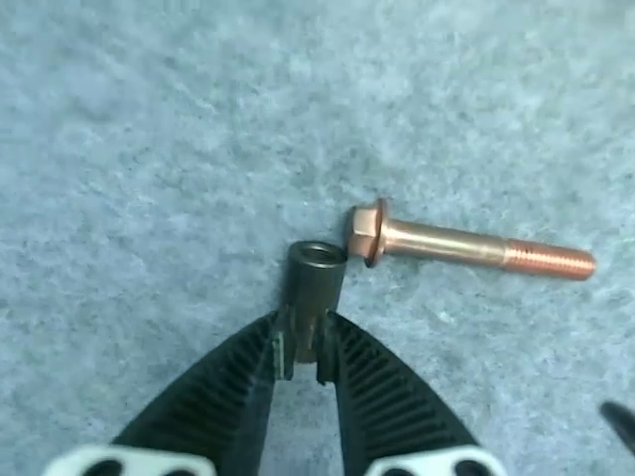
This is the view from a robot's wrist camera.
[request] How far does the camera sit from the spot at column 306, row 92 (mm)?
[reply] 128 mm
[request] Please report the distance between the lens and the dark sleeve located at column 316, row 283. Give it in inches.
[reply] 4.9 in
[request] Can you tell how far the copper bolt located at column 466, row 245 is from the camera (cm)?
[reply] 13.1 cm
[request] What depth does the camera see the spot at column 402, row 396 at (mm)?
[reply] 93 mm
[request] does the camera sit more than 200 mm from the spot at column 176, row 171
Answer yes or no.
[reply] no
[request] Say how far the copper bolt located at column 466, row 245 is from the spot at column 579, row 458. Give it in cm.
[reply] 10.0 cm
